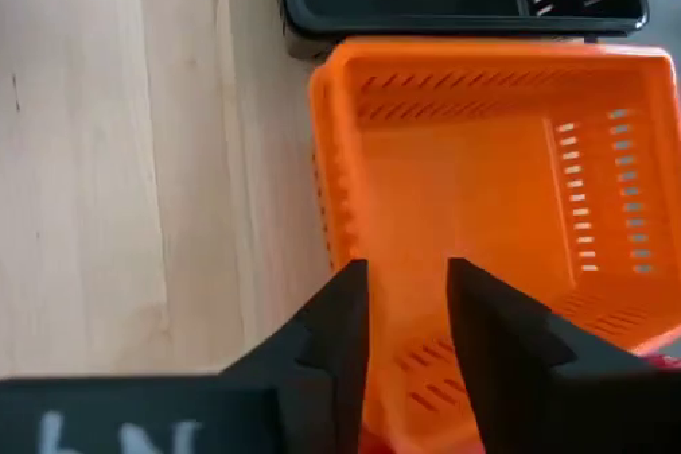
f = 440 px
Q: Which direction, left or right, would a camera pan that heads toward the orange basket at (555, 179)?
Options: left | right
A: right
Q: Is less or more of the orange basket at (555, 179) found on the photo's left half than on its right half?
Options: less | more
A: less
